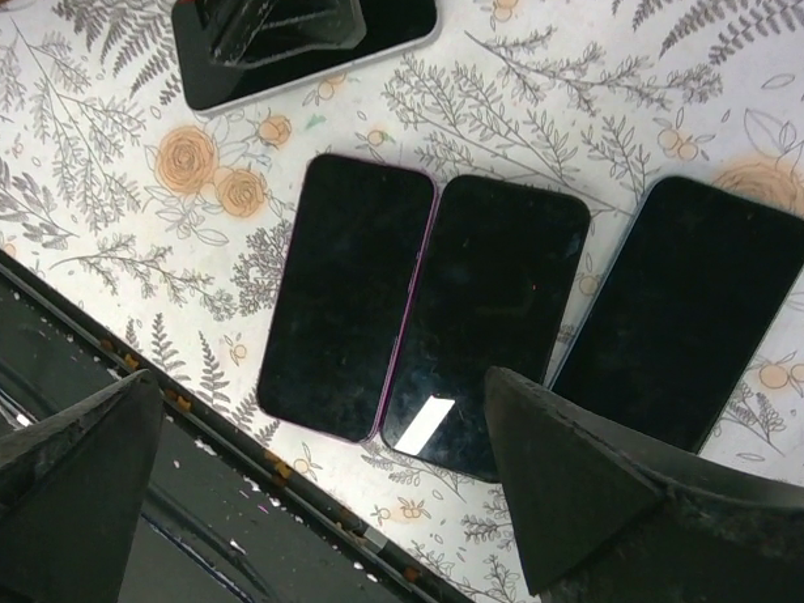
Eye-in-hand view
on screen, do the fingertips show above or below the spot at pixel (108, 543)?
above
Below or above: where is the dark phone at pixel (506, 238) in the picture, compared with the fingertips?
above
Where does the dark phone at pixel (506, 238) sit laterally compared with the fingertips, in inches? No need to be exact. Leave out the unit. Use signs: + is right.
+4
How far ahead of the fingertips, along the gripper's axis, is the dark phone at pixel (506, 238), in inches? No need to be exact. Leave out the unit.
5
